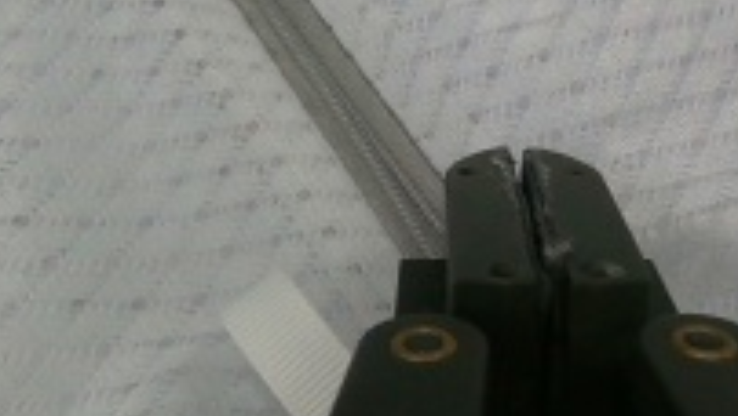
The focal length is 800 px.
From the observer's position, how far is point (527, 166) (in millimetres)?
95

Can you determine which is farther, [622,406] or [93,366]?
[93,366]

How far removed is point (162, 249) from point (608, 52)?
0.065 metres

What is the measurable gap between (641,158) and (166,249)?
2.50 inches

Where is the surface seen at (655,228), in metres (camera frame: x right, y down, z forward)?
(0.034, 0.002, 0.092)

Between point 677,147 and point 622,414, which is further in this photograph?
point 677,147

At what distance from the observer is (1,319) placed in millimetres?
111

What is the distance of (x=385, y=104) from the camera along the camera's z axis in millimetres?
115

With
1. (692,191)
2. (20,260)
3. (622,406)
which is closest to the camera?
(622,406)

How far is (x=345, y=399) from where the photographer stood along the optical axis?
0.204 feet

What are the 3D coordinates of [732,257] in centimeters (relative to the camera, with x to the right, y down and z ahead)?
(4.2, 0.6, 8.7)

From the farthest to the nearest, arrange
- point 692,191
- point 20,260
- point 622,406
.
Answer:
1. point 20,260
2. point 692,191
3. point 622,406

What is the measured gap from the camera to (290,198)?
11.0cm

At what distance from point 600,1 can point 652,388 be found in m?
0.063

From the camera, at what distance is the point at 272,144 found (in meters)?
0.116

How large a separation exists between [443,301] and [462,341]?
0.014 metres

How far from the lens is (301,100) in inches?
4.72

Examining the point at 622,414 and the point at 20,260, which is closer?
the point at 622,414

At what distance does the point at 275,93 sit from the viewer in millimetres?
122

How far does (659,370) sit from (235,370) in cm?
5.6

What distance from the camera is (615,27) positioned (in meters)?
0.104

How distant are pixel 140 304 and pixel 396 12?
5.6 centimetres

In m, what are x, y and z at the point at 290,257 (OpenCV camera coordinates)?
(-0.010, 0.006, 0.105)
